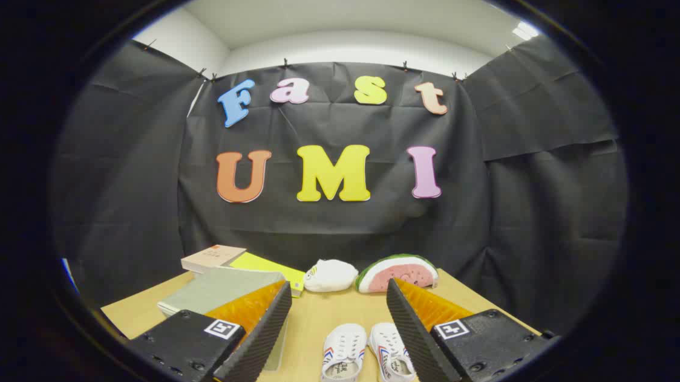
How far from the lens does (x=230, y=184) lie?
89.6 centimetres

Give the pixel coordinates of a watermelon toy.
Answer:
(397, 274)

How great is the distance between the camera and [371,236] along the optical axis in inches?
35.23

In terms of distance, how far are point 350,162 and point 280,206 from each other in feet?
1.345

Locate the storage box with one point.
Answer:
[215, 289]

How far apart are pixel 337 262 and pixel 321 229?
11.12 inches

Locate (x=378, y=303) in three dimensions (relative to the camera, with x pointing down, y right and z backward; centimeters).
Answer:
(38.8, 11.7, -48.9)

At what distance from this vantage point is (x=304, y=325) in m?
0.365

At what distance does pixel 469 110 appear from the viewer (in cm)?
90.0

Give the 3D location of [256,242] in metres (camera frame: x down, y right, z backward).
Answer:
(0.287, -0.412, -0.869)

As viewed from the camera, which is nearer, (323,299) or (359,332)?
(359,332)

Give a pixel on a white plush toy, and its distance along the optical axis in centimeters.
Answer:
[330, 275], 58.1 centimeters

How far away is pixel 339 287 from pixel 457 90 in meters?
1.405

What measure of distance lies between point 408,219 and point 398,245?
156mm

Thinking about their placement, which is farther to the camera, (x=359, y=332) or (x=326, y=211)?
(x=326, y=211)

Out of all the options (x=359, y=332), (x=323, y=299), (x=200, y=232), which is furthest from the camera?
(x=200, y=232)

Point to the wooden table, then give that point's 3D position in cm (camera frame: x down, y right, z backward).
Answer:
(311, 330), at (37.9, -6.9, -34.4)

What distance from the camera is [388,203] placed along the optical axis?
905 millimetres

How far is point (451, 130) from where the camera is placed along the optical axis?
91.0 centimetres

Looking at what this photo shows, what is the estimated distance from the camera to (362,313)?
1.422 ft

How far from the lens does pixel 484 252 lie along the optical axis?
2.822ft
